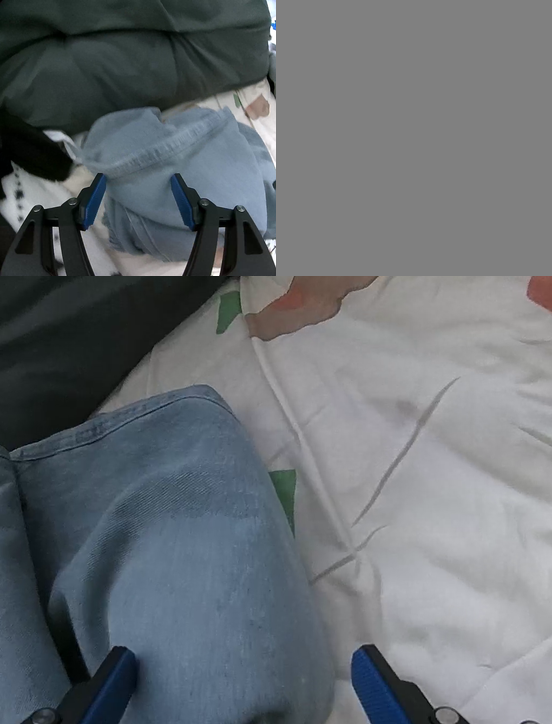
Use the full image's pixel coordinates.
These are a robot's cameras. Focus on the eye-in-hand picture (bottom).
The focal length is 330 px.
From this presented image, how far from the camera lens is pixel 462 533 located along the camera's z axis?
14.8 centimetres

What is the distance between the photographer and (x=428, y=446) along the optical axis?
165 mm

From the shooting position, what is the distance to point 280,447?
19.9 cm

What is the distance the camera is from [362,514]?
0.558ft

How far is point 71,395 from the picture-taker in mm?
282

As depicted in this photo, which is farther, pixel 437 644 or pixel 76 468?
pixel 76 468

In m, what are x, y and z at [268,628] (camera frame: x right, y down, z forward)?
(-0.002, 0.047, 0.115)

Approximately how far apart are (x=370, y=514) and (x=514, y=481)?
83 mm

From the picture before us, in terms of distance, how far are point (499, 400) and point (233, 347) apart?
19.2cm

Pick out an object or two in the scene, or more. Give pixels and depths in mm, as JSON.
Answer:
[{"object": "white sheet", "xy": [457, 462], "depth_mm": 157}]

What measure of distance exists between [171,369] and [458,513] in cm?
24.8

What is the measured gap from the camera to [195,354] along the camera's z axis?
26.2cm

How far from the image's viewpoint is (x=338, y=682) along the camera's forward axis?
149 millimetres

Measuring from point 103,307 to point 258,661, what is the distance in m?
0.304

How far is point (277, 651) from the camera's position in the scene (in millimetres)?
112

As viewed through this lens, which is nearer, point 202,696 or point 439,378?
point 202,696

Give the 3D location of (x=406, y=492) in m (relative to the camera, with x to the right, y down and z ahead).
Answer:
(0.068, -0.006, 0.164)

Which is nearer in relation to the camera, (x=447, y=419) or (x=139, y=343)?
(x=447, y=419)
